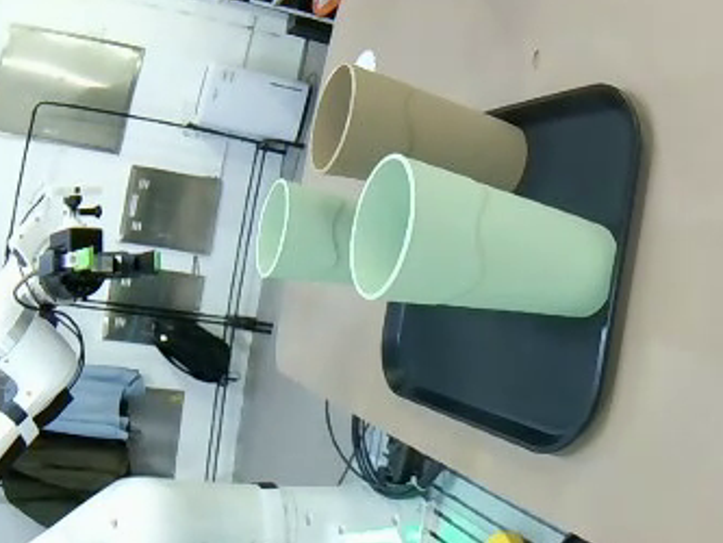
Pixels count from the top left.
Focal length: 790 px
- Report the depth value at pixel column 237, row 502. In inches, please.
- That's 36.9 in.
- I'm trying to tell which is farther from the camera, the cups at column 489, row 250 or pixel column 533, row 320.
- It would be pixel column 533, row 320.
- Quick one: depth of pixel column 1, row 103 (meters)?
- The camera is 3.870 m from pixel column 1, row 103.
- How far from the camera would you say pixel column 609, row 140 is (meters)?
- Looks like 0.530 m.
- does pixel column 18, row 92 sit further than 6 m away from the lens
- no
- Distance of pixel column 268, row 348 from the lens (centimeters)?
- 438.1 cm from the camera.
